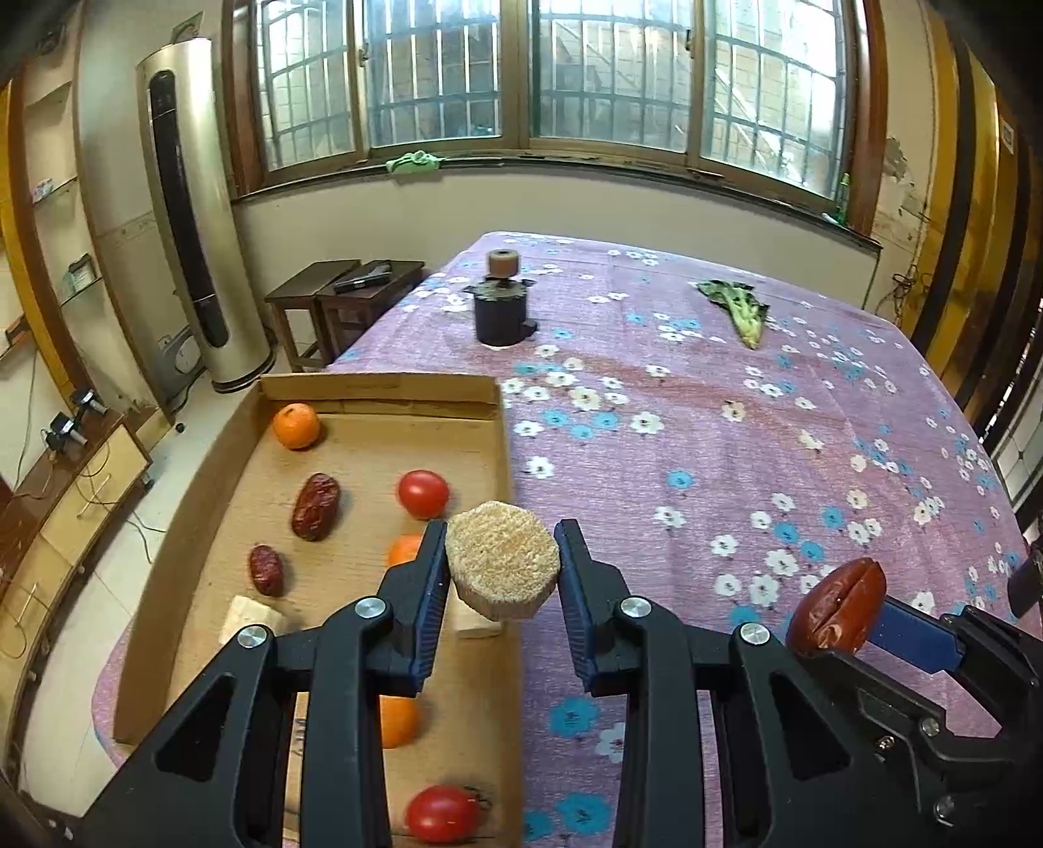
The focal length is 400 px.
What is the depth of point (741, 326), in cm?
42.6
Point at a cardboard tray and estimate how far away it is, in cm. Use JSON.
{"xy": [389, 425], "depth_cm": 31.0}
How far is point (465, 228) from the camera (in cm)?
133.7
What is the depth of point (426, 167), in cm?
117.9
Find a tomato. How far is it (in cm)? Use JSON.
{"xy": [422, 490], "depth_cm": 23.5}
